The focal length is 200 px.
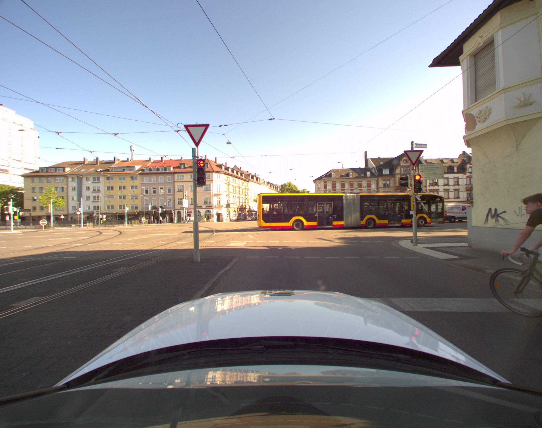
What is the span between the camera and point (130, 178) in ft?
196

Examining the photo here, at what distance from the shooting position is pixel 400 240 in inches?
415

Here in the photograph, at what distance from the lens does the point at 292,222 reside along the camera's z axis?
17.6 m

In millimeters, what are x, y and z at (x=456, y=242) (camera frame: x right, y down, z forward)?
(8095, 1296, 9028)

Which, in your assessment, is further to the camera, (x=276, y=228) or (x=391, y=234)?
(x=276, y=228)

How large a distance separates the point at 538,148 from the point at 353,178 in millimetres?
54342

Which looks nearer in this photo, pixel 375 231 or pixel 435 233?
pixel 435 233

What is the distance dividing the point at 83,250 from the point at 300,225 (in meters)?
13.6

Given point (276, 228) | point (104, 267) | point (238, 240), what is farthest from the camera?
point (276, 228)

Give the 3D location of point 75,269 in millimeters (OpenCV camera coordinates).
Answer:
(-5510, 1545, 5602)

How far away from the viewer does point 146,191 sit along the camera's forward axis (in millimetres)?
61190

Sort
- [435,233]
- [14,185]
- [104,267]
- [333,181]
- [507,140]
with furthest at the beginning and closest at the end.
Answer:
[14,185]
[333,181]
[435,233]
[507,140]
[104,267]

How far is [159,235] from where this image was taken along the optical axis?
50.7ft

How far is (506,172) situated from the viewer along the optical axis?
6421 millimetres

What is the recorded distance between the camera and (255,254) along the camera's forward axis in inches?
295

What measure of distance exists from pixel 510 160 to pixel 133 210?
70719 mm

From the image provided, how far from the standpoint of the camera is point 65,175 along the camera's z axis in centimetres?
5767

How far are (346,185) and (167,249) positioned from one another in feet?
184

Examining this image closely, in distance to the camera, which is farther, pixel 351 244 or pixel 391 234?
pixel 391 234

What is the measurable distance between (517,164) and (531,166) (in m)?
0.36

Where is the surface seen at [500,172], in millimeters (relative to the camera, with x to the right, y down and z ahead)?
(7347, -1284, 6599)

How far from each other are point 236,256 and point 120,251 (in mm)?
5290

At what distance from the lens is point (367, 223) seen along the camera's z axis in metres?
18.5
